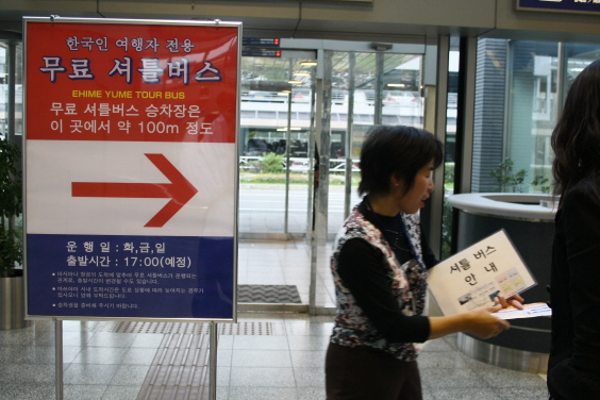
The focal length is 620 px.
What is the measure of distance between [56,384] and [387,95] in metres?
4.06

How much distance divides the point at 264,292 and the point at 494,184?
7.90ft

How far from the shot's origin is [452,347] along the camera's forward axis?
15.6ft

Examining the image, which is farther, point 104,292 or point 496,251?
point 104,292

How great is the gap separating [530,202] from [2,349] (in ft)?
13.6

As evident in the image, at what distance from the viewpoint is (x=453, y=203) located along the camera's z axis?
4.58m

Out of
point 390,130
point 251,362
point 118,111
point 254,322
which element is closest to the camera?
point 390,130

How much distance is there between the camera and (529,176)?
575 cm

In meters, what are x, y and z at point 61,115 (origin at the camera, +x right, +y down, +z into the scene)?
(-0.85, -0.30, 2.18)

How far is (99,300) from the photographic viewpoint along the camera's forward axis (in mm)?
2237

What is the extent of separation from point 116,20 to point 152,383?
242 centimetres

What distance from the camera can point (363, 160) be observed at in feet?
5.82

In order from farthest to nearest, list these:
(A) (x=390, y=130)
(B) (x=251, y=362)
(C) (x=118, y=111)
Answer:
(B) (x=251, y=362) > (C) (x=118, y=111) > (A) (x=390, y=130)

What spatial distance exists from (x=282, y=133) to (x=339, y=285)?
6.42 meters

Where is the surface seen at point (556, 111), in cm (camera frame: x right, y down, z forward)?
(239, -83, 574)

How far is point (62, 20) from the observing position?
2.15 meters

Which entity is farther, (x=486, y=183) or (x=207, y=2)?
(x=486, y=183)

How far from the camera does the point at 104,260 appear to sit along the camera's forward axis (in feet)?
7.29

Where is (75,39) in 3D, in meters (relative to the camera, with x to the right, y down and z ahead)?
(-0.80, -0.57, 2.16)

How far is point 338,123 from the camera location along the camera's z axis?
18.4 ft

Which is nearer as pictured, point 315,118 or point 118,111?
point 118,111

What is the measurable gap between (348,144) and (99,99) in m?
3.79

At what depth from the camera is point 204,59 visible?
217cm
